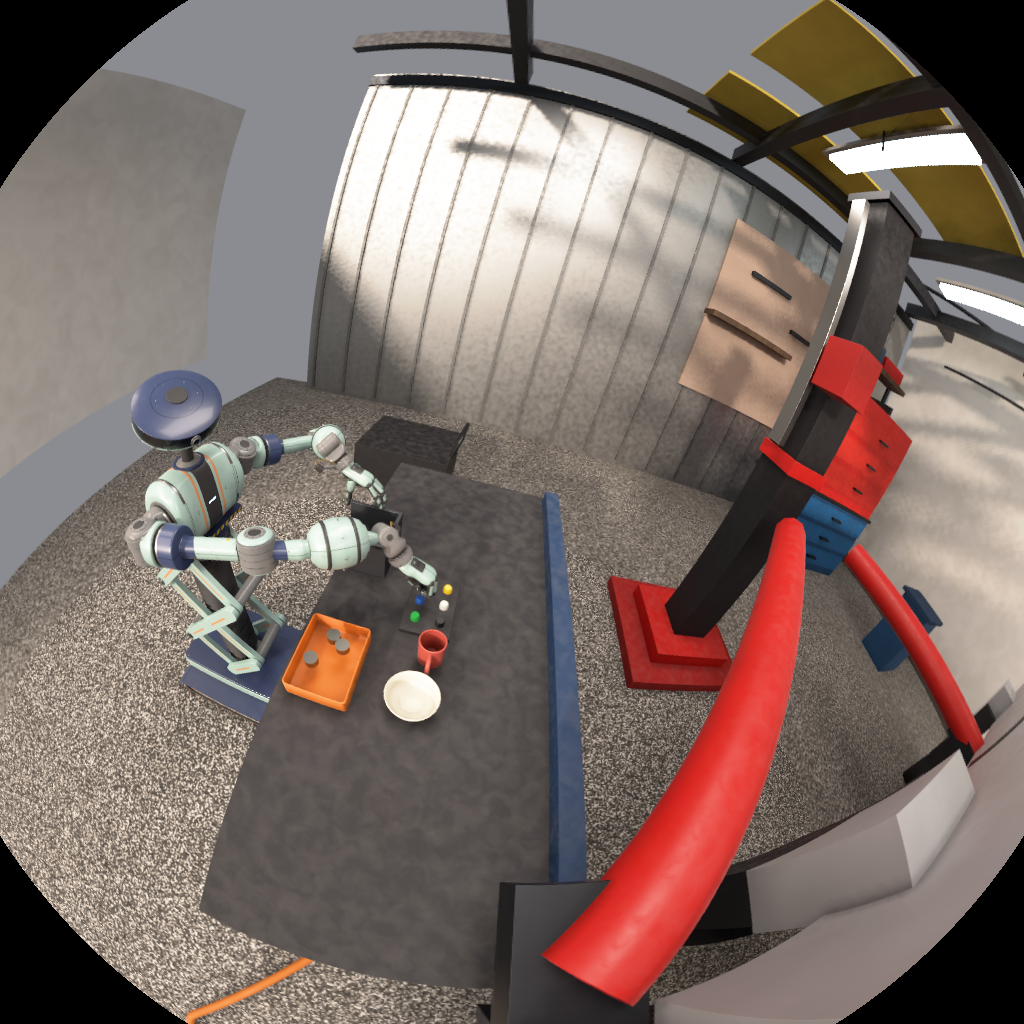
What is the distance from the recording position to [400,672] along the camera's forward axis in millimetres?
769

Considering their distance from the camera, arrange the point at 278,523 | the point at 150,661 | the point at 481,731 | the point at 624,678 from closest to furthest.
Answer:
the point at 481,731 → the point at 150,661 → the point at 624,678 → the point at 278,523

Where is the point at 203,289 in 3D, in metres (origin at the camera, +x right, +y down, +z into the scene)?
(-5.105, -3.682, 3.684)

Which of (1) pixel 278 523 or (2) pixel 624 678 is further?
(1) pixel 278 523

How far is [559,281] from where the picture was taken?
3409 millimetres

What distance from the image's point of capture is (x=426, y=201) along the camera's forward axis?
2.914 m

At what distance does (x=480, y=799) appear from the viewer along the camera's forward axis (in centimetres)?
60.8

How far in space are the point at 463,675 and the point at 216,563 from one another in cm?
87.4

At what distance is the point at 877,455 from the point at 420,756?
530.6cm

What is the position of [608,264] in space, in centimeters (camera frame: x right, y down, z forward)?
(105.2, -269.8, 325.4)

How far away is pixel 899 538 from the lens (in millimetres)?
3422

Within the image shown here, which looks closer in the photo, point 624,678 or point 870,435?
point 624,678

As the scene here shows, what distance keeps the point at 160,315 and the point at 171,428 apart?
573.8 cm

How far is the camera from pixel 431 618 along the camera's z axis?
0.965 m

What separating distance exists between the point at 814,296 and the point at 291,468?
6.314 meters

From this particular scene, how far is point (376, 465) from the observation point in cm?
267.9

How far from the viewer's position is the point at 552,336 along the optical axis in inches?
149.52

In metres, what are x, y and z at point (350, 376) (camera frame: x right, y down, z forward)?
(-2.049, -1.719, 4.108)

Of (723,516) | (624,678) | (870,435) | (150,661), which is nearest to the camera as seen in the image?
(150,661)

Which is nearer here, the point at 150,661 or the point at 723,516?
the point at 150,661

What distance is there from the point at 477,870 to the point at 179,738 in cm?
151.3

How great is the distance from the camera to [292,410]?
3581 millimetres

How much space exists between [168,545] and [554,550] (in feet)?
3.855
